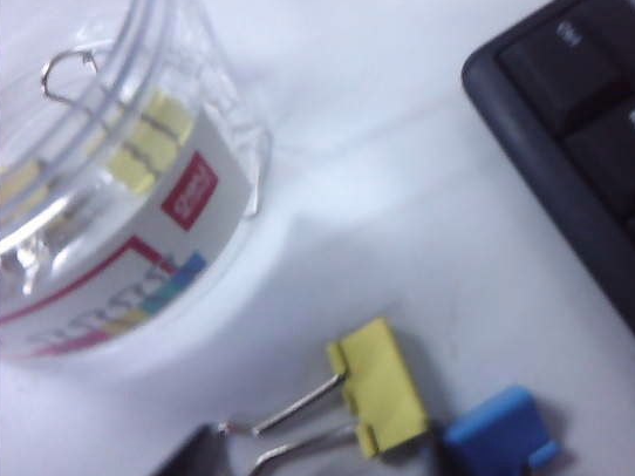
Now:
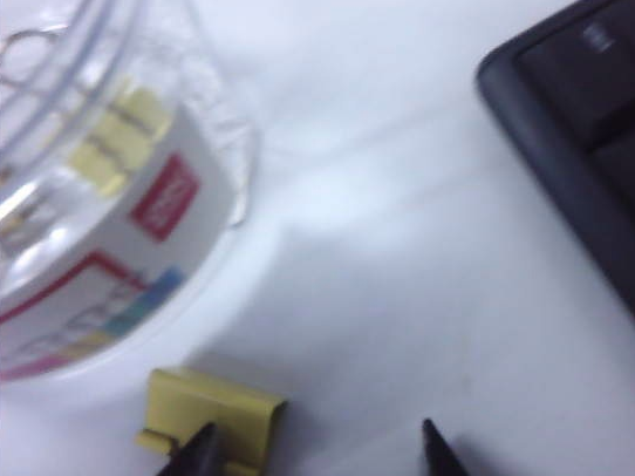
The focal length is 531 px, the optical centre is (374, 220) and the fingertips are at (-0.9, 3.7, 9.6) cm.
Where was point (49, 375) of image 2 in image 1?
[91, 351]
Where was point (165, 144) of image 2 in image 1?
[189, 145]
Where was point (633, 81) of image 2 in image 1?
[599, 73]
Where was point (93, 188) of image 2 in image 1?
[127, 188]
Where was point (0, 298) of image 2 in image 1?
[49, 282]
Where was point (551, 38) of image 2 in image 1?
[527, 36]
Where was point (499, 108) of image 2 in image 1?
[482, 104]
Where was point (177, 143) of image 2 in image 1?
[199, 144]
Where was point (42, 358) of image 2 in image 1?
[87, 333]
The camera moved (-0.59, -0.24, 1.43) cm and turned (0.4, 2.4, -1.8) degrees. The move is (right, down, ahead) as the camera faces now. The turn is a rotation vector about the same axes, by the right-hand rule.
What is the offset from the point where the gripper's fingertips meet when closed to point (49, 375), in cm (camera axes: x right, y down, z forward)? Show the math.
Same point in image 1: (91, 351)
Lens distortion: small
Without the rotation = (91, 351) rotated by (-0.4, -2.4, 1.8) degrees = (57, 349)
Shift in y = 349 - 375 = -26 px
Pixels from centre = 349 - 220 = 129 px
Depth = (focal length × move down - pixels from centre × move ahead) / shift = (531 × (-0.24) - 129 × 1.43) / (-26) = (-127.44 - 184.47) / (-26) = -311.91 / (-26) = 12.0 cm
Right of the camera = (x - centre x) × depth / focal length = (49 - 374) × 12.0 / 531 = -7.3 cm
Down from the camera = (y - centre y) × depth / focal length = (375 - 220) × 12.0 / 531 = 3.5 cm
From the fingertips = (right, down, depth) - fingertips = (-7.3, 3.5, 12.0) - (-0.9, 3.7, 9.6) = (-6.4, -0.2, 2.4) cm
If I closed now, would that point be between the fingertips? no
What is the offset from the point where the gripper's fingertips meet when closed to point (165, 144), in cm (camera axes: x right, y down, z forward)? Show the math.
Same point in image 1: (189, 145)
Lens distortion: small
Without the rotation = (189, 145) rotated by (-0.4, -2.4, 1.8) degrees = (166, 141)
Shift in y = 141 - 144 = -3 px, too small to triangulate
Depth by eye ≈ 8.6 cm
Right of the camera = (x - centre x) × depth / focal length = (165 - 374) × 8.6 / 531 = -3.4 cm
Down from the camera = (y - centre y) × depth / focal length = (144 - 220) × 8.6 / 531 = -1.2 cm
From the fingertips = (right, down, depth) - fingertips = (-3.4, -1.2, 8.6) - (-0.9, 3.7, 9.6) = (-2.5, -4.9, -1.0) cm
If I closed now, would that point be between the fingertips? no
